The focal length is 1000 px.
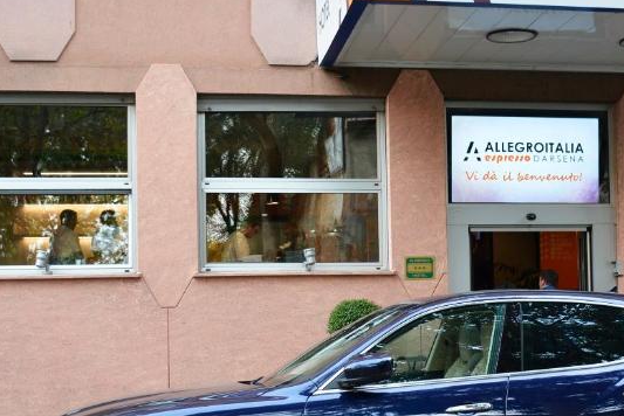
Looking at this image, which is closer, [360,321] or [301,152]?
[360,321]

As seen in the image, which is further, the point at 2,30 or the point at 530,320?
the point at 2,30

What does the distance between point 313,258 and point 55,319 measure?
8.79ft

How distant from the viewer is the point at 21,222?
34.9 ft

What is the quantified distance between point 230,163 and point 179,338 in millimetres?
1941

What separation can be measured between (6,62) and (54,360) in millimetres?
3049

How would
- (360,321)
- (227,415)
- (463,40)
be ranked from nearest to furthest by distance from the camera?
(227,415) → (360,321) → (463,40)

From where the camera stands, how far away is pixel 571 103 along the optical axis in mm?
11251

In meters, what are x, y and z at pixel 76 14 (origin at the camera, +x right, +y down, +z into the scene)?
(-2.38, -1.97, 10.60)

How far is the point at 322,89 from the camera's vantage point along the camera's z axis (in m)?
10.8

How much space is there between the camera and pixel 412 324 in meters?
5.67

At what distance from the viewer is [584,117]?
11291 millimetres

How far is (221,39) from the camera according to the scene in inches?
424

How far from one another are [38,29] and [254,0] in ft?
7.23

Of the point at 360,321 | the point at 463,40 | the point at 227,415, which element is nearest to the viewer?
the point at 227,415

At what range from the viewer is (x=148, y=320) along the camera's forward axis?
409 inches

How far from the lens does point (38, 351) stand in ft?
33.7

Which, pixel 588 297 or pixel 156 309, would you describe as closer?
pixel 588 297

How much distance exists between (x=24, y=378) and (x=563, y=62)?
6.52 metres

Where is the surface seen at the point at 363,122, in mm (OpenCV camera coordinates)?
(573, -948, 11116)

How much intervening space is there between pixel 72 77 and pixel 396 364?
6168 millimetres

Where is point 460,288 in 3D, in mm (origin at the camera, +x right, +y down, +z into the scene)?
(1645, 887, 10980)

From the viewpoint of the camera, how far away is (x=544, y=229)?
11182 millimetres
